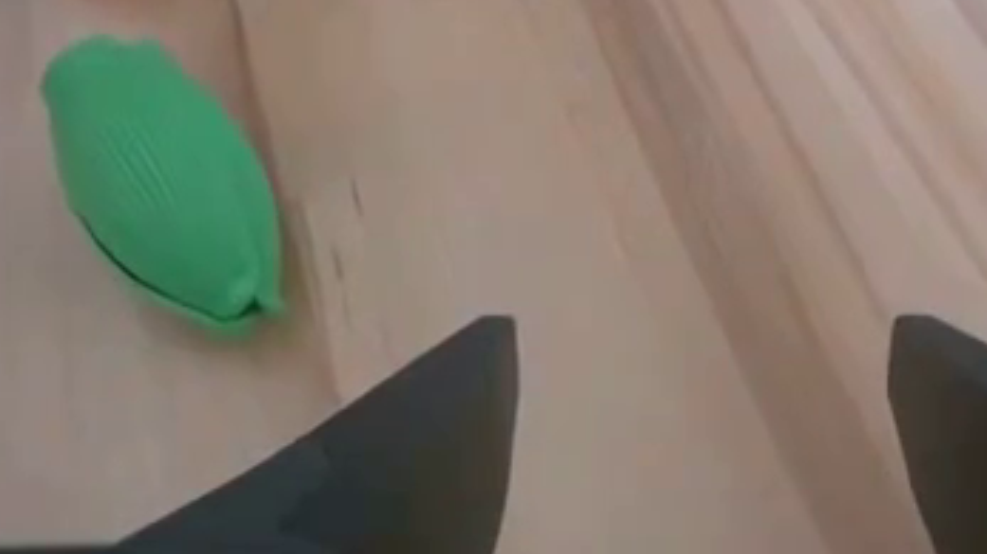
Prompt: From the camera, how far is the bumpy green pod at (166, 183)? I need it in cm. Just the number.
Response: 23.8

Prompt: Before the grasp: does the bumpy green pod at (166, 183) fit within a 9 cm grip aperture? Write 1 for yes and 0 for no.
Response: 1

